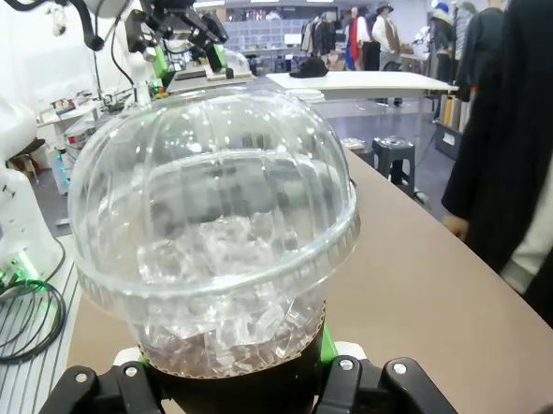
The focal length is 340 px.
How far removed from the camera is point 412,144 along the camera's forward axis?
223.3 cm

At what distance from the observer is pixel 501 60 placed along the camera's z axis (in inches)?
18.48

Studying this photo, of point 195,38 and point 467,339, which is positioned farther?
point 195,38

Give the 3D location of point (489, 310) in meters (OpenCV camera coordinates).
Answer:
(0.275, 0.132, 0.362)

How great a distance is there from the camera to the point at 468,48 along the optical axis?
214.0 cm

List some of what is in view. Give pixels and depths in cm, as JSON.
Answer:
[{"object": "cup", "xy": [215, 230], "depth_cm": 7.3}]

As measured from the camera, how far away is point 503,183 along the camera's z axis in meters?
0.479

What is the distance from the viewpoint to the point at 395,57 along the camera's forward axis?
4.537 metres

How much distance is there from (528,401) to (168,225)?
389 millimetres

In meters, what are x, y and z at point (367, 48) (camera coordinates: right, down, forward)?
(1.441, -2.543, 4.874)

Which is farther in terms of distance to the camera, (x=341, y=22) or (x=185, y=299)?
(x=341, y=22)

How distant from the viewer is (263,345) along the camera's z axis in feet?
0.267

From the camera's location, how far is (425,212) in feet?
1.907

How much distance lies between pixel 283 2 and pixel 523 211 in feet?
19.011

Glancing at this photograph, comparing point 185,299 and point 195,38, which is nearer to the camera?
point 185,299

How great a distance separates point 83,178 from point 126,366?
0.060 m

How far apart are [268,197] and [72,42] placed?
253.3 centimetres

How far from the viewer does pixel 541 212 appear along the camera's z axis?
411 millimetres
